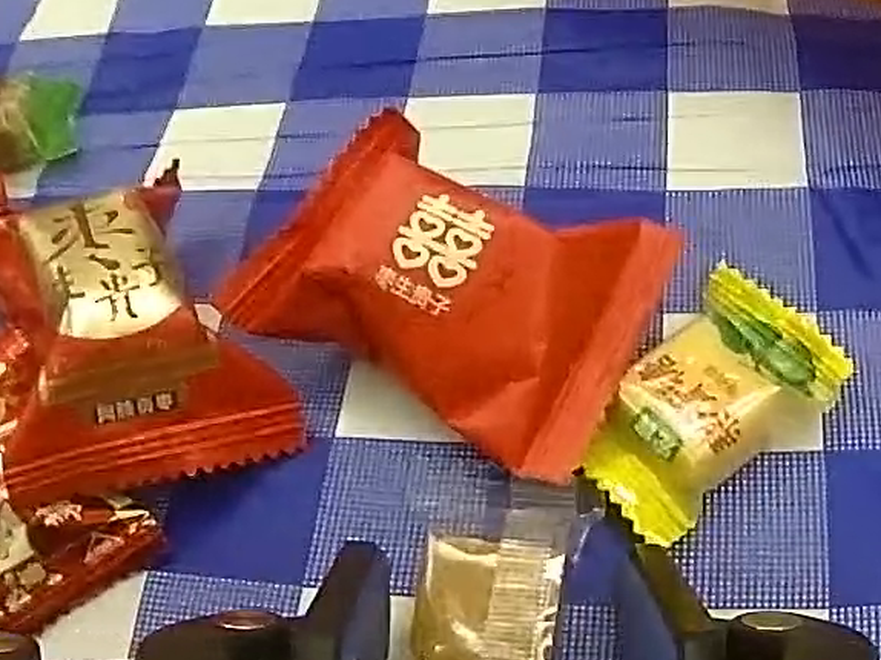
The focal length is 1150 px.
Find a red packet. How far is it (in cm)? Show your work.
Pixel: (513, 324)
Endpoints: (302, 202), (625, 367)
Span in the image = √((625 - 302)² + (367 - 202)²) = 363 px
Physical span ≈ 6.3 cm
Depth = focal length × physical span / span in the image = 1150 × 6.3 / 363 = 20.0 cm
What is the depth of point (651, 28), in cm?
24.9
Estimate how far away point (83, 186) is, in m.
0.244
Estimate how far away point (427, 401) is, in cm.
18.8
